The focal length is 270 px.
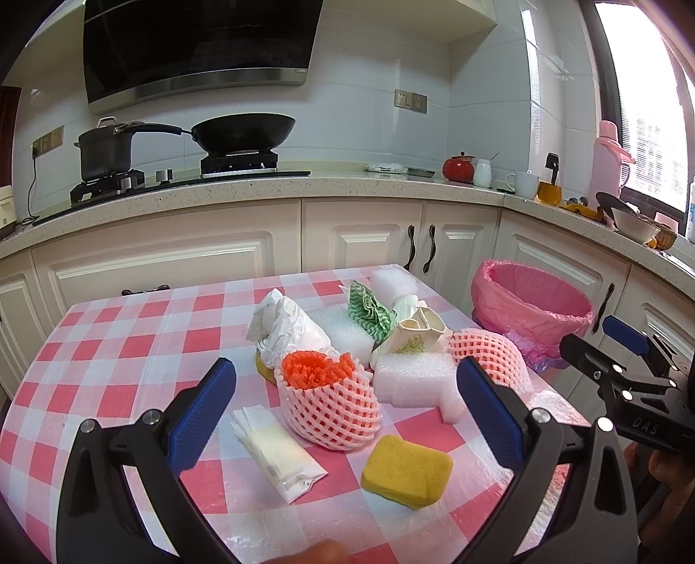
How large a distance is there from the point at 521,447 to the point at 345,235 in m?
0.554

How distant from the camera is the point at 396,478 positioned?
0.531ft

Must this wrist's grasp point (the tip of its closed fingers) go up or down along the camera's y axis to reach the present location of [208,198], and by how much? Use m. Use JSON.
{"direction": "up", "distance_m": 0.193}

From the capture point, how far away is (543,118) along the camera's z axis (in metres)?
0.681

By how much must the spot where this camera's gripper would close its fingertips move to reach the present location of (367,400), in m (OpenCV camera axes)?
(0.018, 0.060, 0.076)

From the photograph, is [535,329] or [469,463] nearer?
[469,463]

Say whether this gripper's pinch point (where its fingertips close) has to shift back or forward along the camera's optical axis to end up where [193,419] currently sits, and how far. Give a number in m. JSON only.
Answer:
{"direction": "back", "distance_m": 0.058}

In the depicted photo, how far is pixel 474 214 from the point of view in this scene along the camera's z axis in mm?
674

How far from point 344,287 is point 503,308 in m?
0.276

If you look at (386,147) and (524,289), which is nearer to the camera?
(524,289)

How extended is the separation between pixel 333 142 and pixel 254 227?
0.700 meters

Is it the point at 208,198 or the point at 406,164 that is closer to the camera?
the point at 208,198

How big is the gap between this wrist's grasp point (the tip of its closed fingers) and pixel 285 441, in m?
0.129

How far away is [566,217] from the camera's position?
468 mm

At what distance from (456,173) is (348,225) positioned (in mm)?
660

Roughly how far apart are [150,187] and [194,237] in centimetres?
17.2

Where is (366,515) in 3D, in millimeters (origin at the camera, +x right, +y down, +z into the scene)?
(16, 183, 154)

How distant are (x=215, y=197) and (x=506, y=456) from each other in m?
0.515

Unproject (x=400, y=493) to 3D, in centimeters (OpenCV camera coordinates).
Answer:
(4.0, 15.5, 15.2)

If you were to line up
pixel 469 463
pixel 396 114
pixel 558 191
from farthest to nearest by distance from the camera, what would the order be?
pixel 396 114 > pixel 558 191 > pixel 469 463

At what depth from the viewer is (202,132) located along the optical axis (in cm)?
53.0

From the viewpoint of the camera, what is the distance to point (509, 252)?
69.6 cm

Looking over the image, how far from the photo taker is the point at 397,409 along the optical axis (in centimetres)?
25.9

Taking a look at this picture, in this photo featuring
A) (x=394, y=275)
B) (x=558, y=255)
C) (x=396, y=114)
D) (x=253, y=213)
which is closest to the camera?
(x=394, y=275)

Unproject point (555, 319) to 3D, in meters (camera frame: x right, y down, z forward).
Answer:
(0.292, 0.048, 0.289)

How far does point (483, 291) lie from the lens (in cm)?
39.0

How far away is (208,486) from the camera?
15.9 cm
